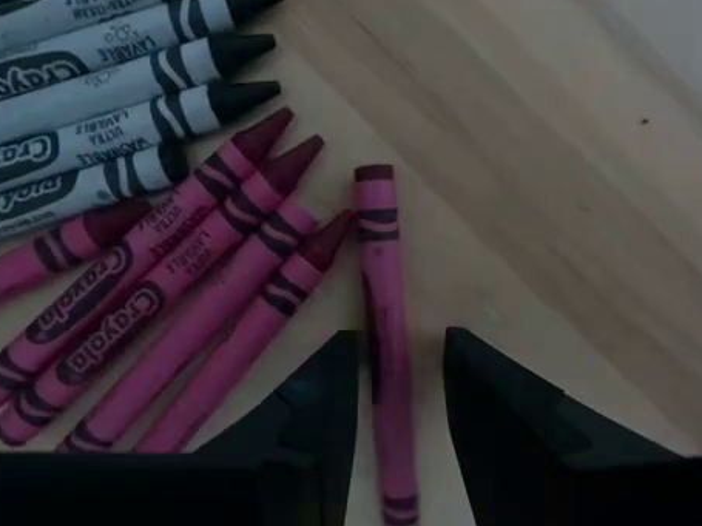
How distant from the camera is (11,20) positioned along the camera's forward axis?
0.097 m

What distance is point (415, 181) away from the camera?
0.347 ft

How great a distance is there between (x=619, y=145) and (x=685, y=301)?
37 mm

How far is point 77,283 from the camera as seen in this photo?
0.103m

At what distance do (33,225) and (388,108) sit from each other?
7.7 centimetres

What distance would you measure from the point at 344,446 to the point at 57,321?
66 millimetres

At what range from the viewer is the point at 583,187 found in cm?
10.5

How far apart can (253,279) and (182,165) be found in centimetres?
2.7

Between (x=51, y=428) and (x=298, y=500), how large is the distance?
0.088 m

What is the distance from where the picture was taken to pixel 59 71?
9.9 cm

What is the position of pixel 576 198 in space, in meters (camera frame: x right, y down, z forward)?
(0.048, -0.014, 0.106)

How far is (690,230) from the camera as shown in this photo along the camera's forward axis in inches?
4.17

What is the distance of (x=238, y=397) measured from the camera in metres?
0.110

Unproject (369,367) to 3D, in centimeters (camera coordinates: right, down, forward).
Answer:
(0.4, 2.3, 10.9)

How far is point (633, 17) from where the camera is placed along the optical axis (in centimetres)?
10.3

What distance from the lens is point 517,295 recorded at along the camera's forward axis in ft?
0.353

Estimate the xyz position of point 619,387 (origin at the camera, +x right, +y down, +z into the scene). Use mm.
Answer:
(59, 27, 109)

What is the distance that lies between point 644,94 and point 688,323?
5.0 centimetres
